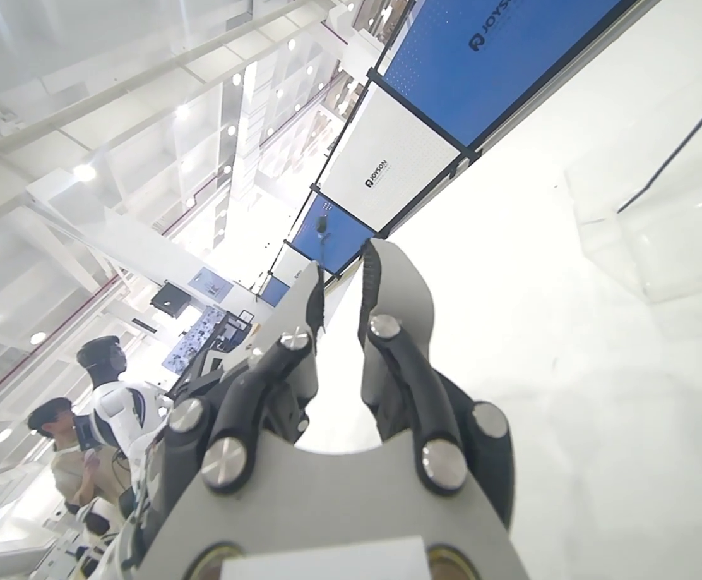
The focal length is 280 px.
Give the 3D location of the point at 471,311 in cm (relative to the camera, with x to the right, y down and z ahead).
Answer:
(11.5, 1.9, 26.7)

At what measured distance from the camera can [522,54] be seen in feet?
4.08

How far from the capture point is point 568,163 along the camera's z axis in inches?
10.08

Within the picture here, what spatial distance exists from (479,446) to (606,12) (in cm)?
179.5

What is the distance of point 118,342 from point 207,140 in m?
4.19

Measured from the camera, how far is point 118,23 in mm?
2901

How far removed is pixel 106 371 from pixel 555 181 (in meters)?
1.78

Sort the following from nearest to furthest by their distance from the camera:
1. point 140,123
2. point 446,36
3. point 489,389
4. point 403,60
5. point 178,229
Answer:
point 489,389 < point 446,36 < point 403,60 < point 140,123 < point 178,229

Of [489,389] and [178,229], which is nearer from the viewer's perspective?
[489,389]

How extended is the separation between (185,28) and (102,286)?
400.1 cm

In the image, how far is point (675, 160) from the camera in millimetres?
165

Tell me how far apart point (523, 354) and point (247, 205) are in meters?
6.02

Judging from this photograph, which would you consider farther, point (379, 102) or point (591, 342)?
point (379, 102)

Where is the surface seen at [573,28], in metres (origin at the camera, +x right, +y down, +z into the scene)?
(0.962, -1.127, 1.078)

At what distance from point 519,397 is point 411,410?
0.482ft

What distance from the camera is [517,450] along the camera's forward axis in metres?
0.16

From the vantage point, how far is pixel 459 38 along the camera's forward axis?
50.73 inches

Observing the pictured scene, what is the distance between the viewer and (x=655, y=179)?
17.0cm

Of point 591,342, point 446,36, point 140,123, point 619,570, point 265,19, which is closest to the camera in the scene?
point 619,570

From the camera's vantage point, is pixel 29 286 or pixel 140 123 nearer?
pixel 140 123

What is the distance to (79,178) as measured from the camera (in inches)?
119.22

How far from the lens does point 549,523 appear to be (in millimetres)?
133

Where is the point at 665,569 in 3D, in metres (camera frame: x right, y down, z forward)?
(0.103, 0.091, 0.097)
